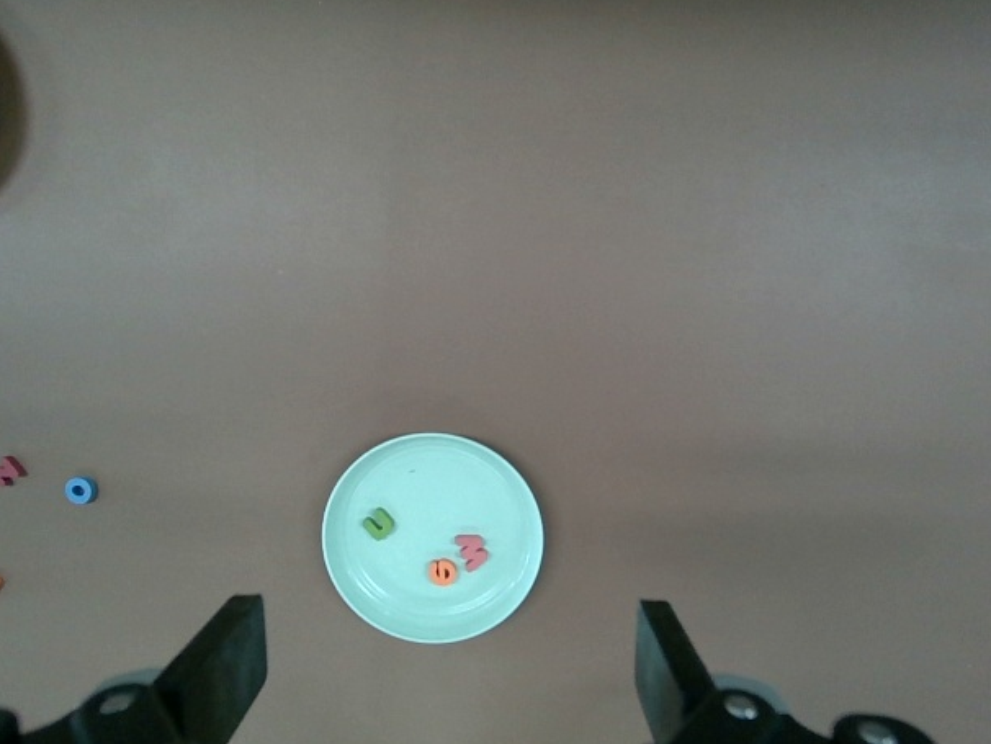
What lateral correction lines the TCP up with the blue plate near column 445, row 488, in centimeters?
left 3.3 centimeters
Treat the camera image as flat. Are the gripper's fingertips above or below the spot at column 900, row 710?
above
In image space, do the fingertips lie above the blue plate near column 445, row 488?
no
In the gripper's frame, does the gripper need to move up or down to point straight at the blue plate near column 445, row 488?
down
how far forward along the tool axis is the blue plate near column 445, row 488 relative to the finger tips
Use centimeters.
40.6 centimeters
